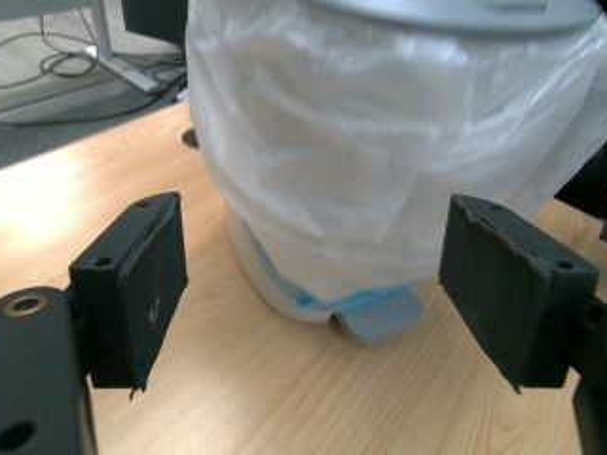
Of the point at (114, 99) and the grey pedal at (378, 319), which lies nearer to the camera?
The grey pedal at (378, 319).
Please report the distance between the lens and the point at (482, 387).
Approx. 32.4 cm.
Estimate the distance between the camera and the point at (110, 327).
Approx. 7.3 cm.
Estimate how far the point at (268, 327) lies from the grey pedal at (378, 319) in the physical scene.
Approx. 8.7 cm.
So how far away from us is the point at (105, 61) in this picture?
Approx. 182.1 cm.
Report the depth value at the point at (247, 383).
Approx. 29.6 cm.
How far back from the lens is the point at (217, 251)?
Approx. 37.9 cm.
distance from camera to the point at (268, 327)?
Approx. 33.2 cm.
